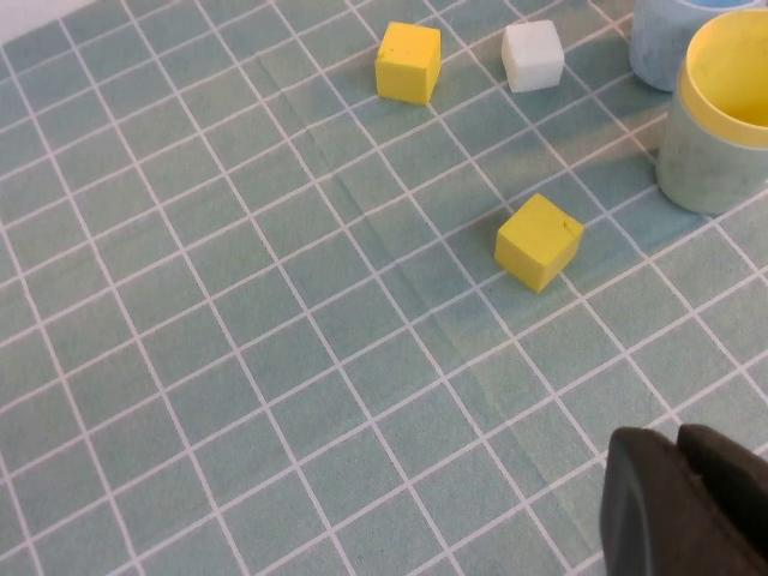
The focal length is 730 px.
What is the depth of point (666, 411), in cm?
40.4
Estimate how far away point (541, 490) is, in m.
0.391
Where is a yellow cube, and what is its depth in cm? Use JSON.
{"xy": [409, 53], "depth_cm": 48.1}
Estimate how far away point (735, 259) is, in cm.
44.0
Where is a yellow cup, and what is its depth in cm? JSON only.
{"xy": [724, 75], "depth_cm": 41.7}
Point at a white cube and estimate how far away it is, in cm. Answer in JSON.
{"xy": [532, 48], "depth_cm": 48.1}
